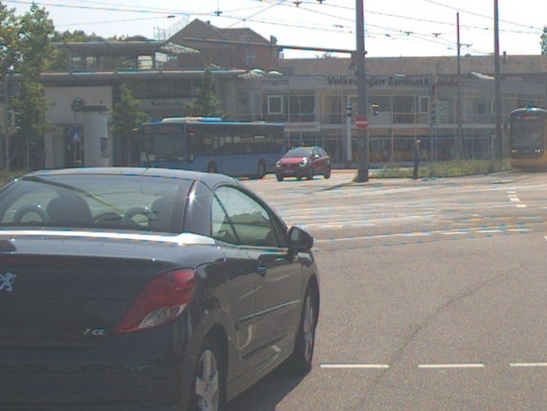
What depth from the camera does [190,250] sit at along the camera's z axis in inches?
250

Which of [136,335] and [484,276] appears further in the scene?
[484,276]

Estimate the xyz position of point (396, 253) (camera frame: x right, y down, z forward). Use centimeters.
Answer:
(175, 66, 1785)

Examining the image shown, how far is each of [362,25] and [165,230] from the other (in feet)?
158

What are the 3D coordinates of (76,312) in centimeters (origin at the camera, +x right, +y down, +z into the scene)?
(-86, 45, 580)

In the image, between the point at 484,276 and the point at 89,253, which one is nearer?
the point at 89,253

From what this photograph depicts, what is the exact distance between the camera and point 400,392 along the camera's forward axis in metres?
8.12

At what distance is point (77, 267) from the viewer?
5850mm

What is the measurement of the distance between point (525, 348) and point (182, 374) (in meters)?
4.71

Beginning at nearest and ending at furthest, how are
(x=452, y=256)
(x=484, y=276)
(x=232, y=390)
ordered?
(x=232, y=390), (x=484, y=276), (x=452, y=256)

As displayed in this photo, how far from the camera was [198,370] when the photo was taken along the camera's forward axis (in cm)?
626

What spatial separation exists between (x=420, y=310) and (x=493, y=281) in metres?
2.69

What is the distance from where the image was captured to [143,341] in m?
5.81

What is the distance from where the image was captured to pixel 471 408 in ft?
25.4

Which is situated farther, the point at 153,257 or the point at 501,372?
the point at 501,372

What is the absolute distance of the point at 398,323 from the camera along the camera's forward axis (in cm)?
1136

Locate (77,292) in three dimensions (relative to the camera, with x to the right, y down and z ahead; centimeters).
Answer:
(-86, 37, 582)

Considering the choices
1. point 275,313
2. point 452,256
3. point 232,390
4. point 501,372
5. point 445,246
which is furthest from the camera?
point 445,246

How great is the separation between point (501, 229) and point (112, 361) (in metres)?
16.9

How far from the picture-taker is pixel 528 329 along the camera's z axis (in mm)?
10958

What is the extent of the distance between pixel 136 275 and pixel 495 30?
70.0m

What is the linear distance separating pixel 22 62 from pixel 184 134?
21140 millimetres

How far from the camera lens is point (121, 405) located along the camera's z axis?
568 centimetres
